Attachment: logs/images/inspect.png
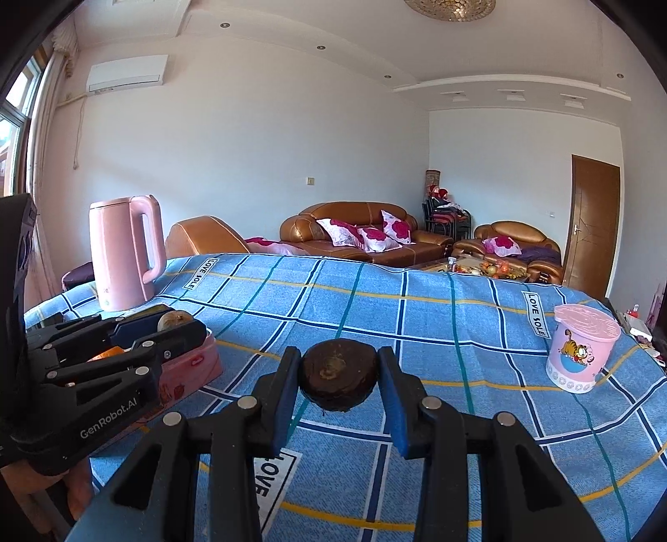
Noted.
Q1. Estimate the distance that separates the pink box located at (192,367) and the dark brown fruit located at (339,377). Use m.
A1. 0.18

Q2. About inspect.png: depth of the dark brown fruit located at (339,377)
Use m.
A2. 0.10

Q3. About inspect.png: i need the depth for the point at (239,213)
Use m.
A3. 2.29

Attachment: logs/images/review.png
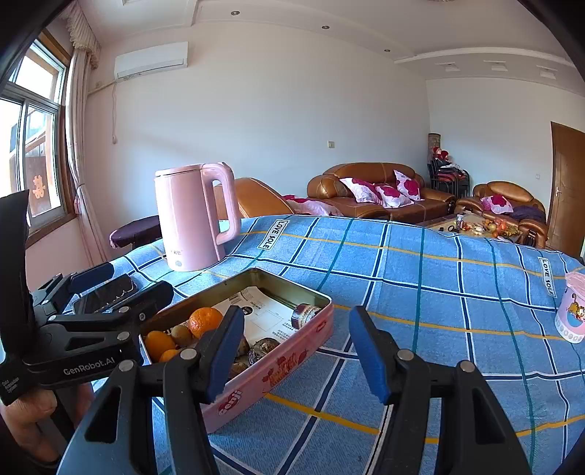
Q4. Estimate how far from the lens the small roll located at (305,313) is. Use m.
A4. 0.25

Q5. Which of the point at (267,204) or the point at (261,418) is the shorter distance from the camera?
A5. point at (261,418)

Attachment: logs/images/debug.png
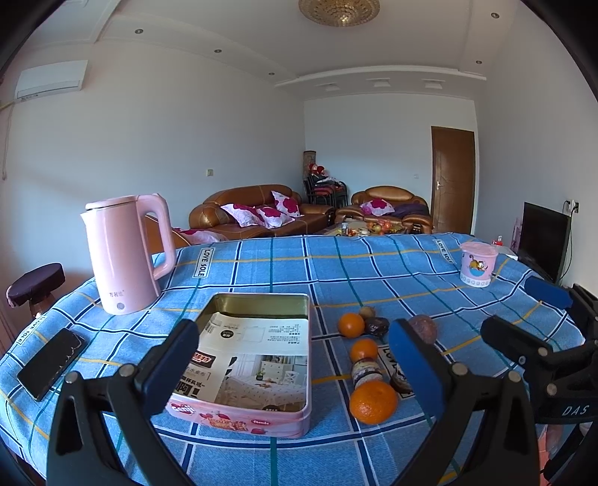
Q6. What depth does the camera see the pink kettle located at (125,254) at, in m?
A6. 0.33

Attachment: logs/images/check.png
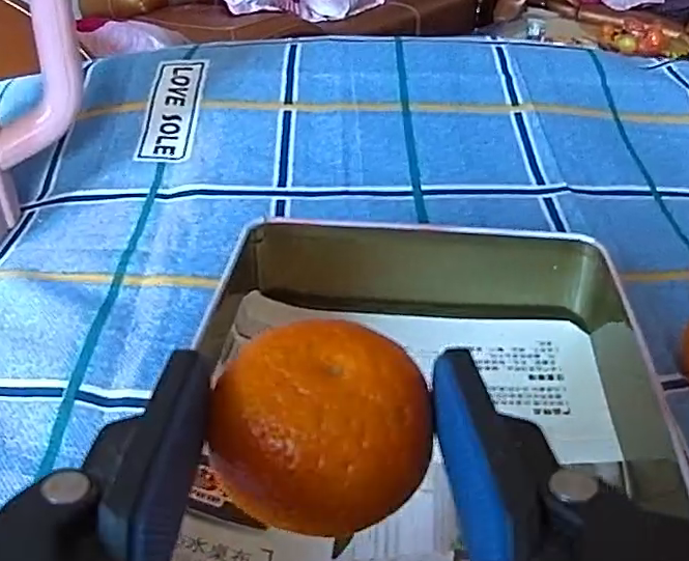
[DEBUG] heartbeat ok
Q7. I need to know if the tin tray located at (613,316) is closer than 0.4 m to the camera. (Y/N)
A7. Y

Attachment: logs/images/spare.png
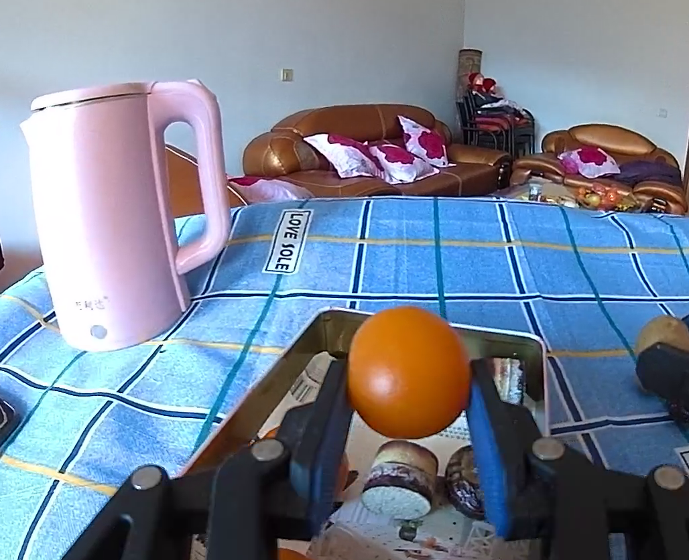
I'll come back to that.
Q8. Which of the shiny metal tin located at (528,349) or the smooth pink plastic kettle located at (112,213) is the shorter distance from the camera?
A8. shiny metal tin

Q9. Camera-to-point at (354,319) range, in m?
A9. 0.27

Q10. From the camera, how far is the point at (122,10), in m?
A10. 1.58

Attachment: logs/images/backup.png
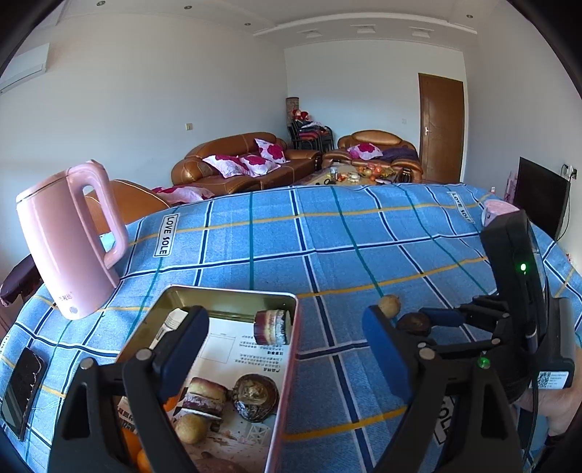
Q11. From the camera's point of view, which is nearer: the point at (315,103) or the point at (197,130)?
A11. point at (197,130)

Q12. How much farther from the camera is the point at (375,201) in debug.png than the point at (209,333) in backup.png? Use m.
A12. 3.21

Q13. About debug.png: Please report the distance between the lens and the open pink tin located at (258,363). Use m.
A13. 0.26

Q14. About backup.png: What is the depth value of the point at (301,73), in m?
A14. 3.53

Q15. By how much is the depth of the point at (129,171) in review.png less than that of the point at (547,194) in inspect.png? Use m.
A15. 0.97

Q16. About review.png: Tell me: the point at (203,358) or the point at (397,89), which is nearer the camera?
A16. point at (203,358)

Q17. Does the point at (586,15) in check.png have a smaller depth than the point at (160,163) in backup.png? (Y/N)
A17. N

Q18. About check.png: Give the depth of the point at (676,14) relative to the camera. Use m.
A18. 2.81

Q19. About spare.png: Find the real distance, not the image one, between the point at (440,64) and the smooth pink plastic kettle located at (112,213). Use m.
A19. 4.19

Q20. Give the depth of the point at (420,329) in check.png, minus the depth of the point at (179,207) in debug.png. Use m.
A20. -2.08

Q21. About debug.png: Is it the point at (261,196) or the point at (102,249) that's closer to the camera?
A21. point at (102,249)

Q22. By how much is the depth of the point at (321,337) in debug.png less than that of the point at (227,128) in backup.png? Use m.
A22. 2.49

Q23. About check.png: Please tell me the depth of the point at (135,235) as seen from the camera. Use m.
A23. 0.33

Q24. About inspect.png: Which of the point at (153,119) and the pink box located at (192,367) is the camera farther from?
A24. point at (153,119)

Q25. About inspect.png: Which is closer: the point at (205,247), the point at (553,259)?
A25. point at (205,247)

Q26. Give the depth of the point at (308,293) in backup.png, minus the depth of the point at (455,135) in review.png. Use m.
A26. -2.65

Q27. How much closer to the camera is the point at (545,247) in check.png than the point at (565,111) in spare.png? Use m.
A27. 3.21

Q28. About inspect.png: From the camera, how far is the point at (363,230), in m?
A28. 2.62

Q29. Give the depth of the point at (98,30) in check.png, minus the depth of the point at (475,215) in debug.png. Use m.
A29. -1.90

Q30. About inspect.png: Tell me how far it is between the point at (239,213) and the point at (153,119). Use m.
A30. 1.32

